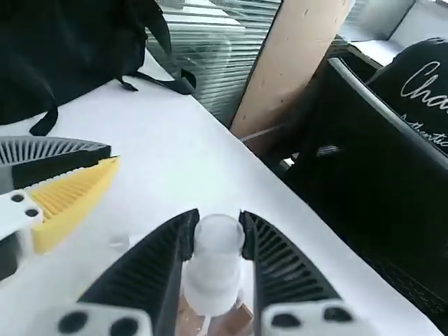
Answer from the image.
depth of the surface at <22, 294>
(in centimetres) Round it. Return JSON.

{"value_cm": 31}

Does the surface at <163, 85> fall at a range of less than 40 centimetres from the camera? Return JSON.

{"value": false}

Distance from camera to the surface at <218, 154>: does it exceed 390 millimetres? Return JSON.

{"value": true}

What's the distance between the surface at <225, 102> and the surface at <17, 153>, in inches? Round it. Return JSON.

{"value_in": 40}

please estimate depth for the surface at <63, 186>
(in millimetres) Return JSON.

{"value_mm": 185}

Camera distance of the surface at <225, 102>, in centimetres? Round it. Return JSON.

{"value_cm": 117}

